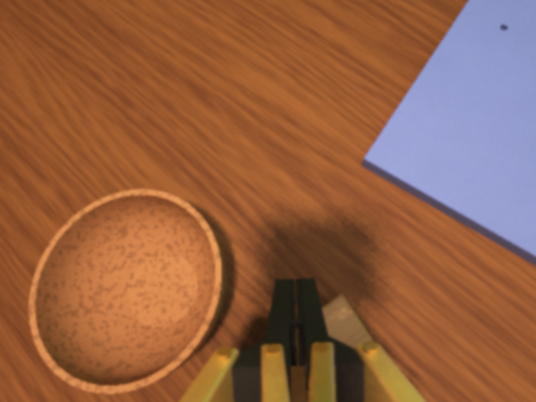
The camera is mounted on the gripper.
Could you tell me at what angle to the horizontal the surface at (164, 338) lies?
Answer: 41°
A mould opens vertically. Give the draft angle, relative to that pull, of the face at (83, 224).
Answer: 5°
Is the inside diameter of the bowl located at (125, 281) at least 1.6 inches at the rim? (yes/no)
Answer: yes
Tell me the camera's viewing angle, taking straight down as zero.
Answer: 19°
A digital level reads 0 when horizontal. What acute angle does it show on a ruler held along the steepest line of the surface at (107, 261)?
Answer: 50°
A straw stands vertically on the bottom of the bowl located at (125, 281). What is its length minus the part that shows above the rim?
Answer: 1.8 inches
